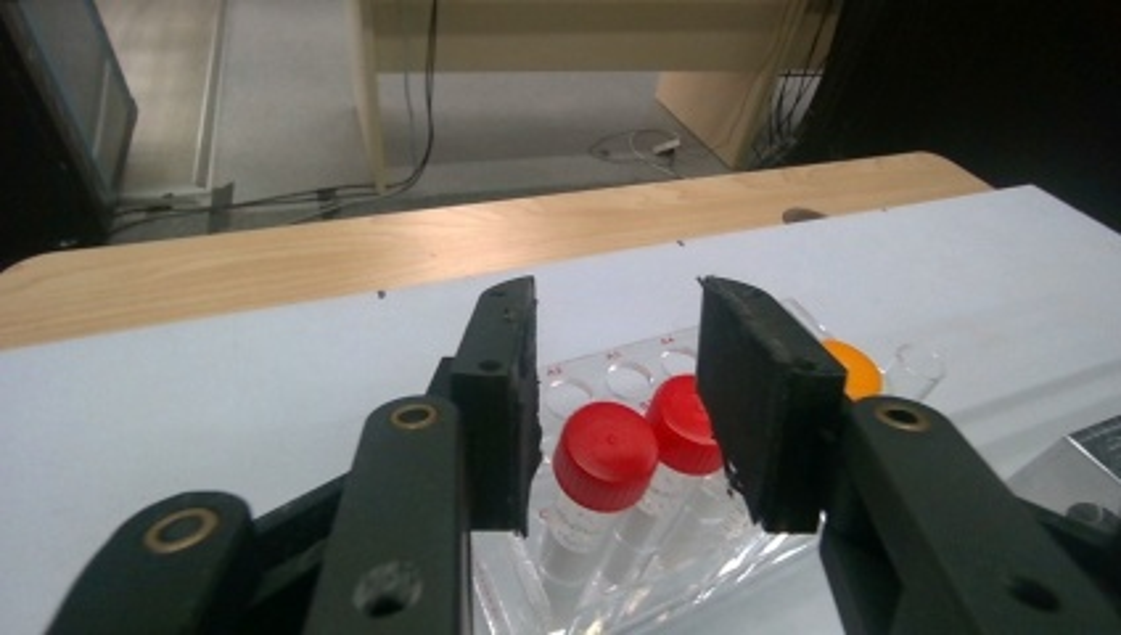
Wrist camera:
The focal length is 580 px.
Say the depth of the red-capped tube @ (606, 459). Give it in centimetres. 11.4 centimetres
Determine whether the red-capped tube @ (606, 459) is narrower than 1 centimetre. no
